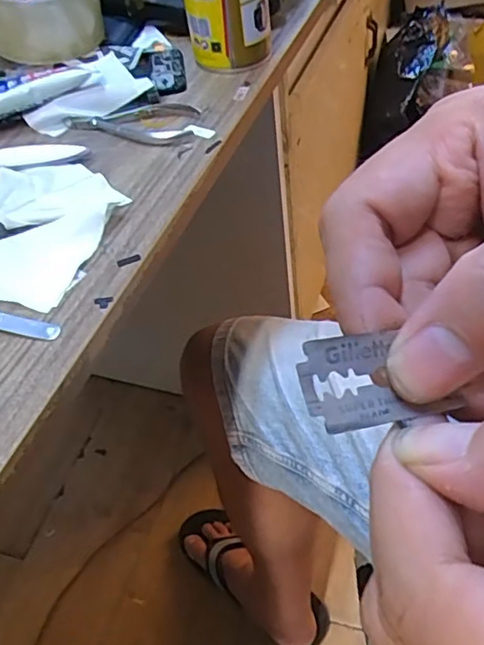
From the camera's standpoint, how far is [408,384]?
5.26 inches

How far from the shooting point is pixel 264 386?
504 mm

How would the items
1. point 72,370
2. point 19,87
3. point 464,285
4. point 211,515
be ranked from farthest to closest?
1. point 211,515
2. point 19,87
3. point 72,370
4. point 464,285

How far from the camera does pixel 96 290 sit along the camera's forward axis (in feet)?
1.054

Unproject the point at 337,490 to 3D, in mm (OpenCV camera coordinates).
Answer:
(75, 130, 456)

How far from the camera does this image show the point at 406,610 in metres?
0.102

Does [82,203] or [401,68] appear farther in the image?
[401,68]

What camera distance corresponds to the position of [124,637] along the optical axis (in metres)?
0.913

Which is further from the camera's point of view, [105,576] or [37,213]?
[105,576]

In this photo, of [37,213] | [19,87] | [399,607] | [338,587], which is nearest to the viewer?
[399,607]

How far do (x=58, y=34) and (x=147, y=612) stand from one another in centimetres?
81.4

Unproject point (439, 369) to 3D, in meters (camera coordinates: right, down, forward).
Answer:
(0.045, 0.011, 0.132)

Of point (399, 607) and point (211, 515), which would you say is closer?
point (399, 607)

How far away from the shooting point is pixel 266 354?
0.518 meters

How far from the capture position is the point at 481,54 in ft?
5.332

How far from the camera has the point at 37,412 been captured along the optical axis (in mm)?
272

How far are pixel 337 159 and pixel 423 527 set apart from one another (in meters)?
1.401

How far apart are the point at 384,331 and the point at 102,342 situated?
0.648 feet

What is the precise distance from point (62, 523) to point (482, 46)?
1.575 metres

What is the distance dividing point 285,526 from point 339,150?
3.305ft

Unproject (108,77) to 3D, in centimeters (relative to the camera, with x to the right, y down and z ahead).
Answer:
(-10.8, -20.1, 48.6)

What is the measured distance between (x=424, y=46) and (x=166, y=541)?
3.723 feet

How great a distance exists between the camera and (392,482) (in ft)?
0.395
